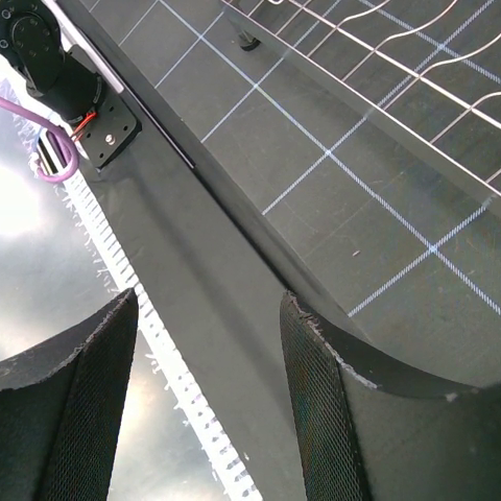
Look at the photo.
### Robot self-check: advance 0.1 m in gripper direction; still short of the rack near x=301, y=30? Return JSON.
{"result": true}

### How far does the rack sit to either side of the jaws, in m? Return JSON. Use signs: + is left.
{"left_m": -0.078}

